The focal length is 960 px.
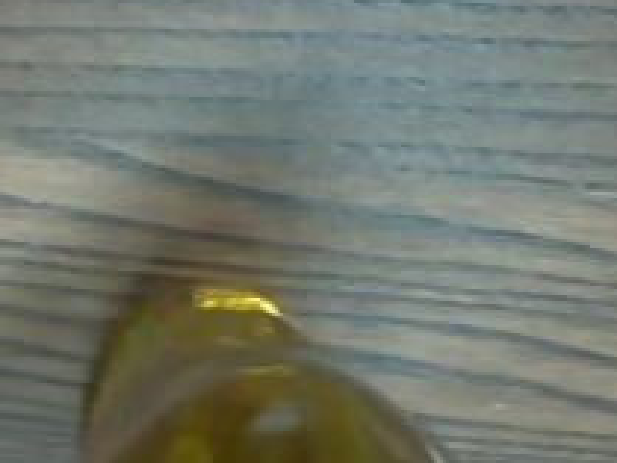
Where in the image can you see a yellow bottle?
(249, 432)

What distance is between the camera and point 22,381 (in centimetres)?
20.0

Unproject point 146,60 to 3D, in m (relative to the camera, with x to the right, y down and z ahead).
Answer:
(-0.034, -0.036, 0.202)

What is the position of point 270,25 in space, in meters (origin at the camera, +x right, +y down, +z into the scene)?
(-0.008, -0.044, 0.203)

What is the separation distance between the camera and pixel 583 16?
20.8 centimetres

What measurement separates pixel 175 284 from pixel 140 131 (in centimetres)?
3.3

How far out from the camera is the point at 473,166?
0.677 feet

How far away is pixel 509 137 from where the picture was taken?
0.207 m

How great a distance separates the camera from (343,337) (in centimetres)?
20.4

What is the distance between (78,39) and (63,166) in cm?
2.7

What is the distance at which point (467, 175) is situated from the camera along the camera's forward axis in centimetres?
20.6

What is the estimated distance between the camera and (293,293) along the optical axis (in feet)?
0.668

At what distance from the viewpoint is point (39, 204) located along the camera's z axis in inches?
7.88

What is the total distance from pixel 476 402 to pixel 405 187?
0.160ft

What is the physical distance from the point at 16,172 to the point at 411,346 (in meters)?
0.091
